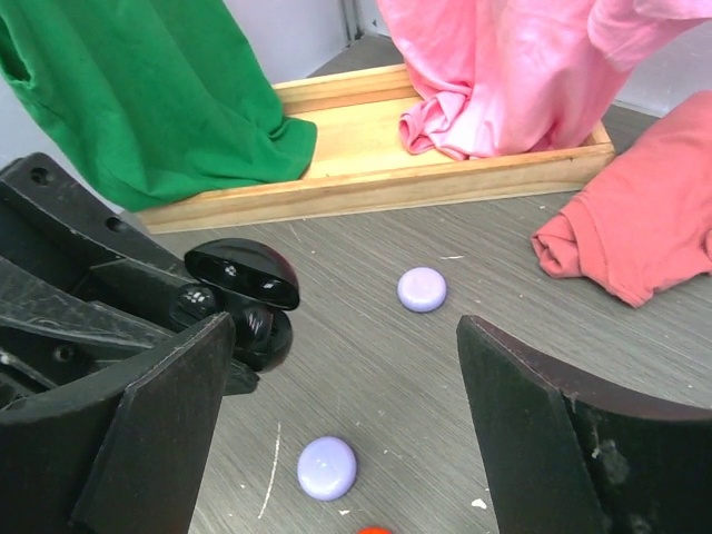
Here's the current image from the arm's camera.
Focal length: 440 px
Which is nearer to the camera, would you say: the point at column 371, row 382 or the point at column 53, row 481? Format: JSON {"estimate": "point at column 53, row 481"}
Which is nearer to the camera, would you say: the point at column 283, row 455 or the point at column 323, row 275? Format: JSON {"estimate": "point at column 283, row 455"}
Which is nearer to the camera, would you say: the point at column 270, row 316 or the point at column 129, row 79? Format: JSON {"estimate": "point at column 270, row 316"}
Give me the range from the camera to the point at column 508, row 39. Measure in inches. Format: JSON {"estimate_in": 16.0}
